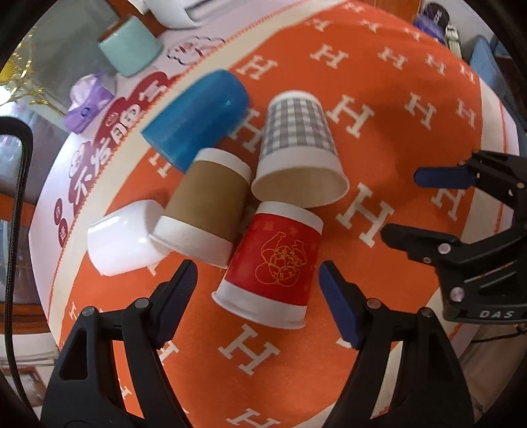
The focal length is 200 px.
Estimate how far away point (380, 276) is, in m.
0.163
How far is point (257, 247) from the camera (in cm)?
13.2
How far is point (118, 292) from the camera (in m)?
0.211
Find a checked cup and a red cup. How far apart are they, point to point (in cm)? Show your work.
Checked cup: at (296, 145), depth ≈ 13.6 cm
Red cup: at (275, 269), depth ≈ 12.4 cm
Offset across the image ≈ 8.5 cm
Depth offset = 13.6 - 12.4 = 1.2 cm
Total distance = √(offset across the image² + depth offset²) = √(8.5² + 1.2²) = 8.6 cm
